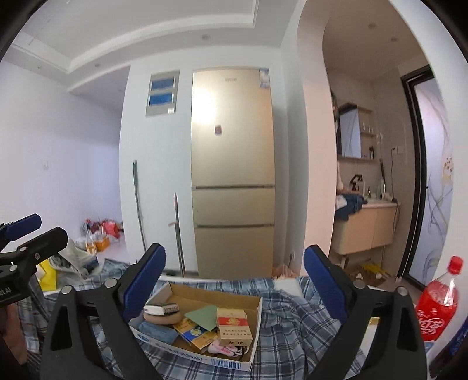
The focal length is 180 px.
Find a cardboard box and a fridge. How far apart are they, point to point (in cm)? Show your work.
Cardboard box: pixel (189, 298), depth ≈ 38.7 cm
Fridge: pixel (233, 147), depth ≈ 105.6 cm
Gap in the image plane ≈ 55.9 cm
Depth gap = 105.6 − 38.7 = 66.9 cm
Total distance = √(gap in the image plane² + depth gap²) = √(55.9² + 66.9²) = 87.2 cm
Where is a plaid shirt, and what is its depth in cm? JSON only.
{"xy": [298, 329], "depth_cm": 27.0}
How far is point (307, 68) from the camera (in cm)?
103.8
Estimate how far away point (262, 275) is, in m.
1.149
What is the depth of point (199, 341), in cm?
24.2
